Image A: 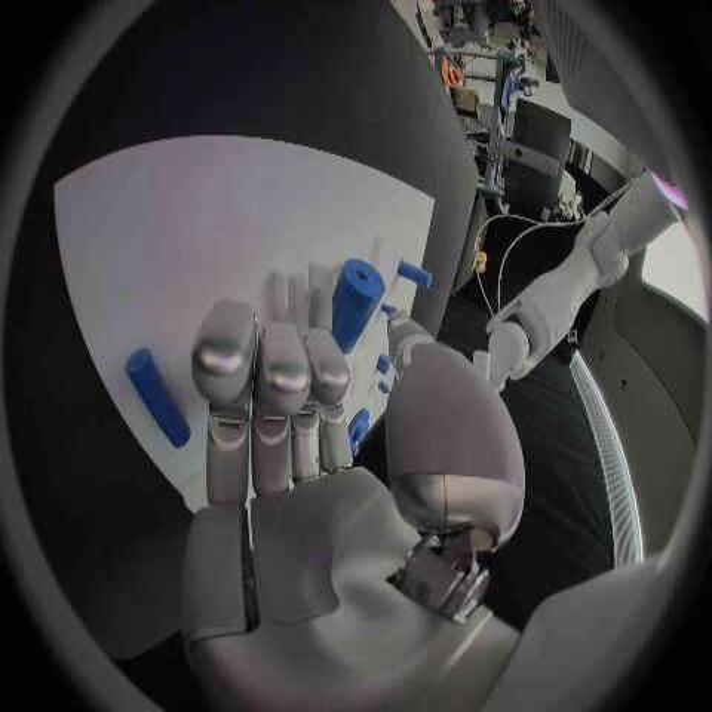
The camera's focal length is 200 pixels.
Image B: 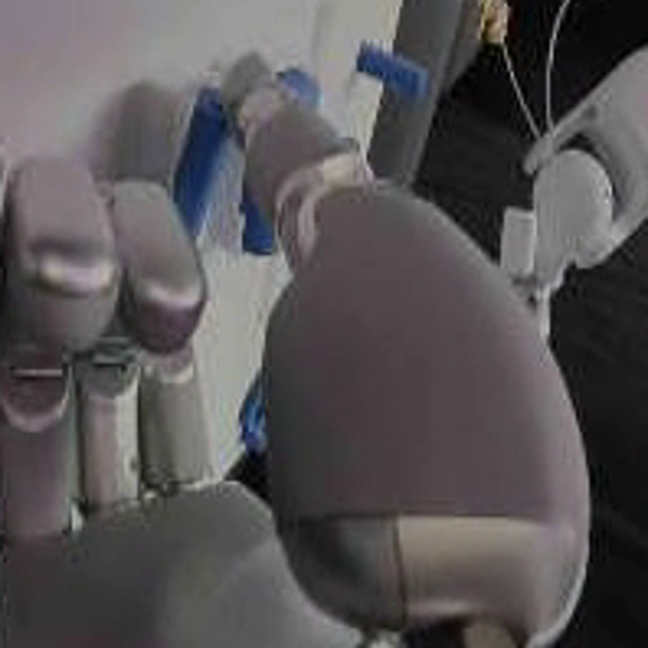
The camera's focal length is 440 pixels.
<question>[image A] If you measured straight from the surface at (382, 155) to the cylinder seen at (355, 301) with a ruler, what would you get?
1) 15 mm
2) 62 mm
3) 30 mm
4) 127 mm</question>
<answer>4</answer>
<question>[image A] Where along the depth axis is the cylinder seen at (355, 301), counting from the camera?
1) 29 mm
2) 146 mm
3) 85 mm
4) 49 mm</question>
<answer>2</answer>
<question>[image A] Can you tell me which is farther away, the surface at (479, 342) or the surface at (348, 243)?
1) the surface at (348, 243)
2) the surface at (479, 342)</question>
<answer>2</answer>
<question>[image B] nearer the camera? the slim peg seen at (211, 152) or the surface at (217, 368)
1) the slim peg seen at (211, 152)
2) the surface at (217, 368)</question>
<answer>1</answer>
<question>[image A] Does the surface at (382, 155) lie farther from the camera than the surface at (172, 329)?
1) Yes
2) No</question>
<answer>1</answer>
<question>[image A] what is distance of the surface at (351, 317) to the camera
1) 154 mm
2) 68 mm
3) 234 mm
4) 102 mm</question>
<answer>1</answer>
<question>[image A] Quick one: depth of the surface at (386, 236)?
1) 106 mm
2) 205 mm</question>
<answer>2</answer>
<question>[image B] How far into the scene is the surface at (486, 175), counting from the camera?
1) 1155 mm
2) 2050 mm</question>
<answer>2</answer>
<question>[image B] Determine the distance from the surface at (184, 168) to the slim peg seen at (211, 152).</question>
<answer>11 mm</answer>
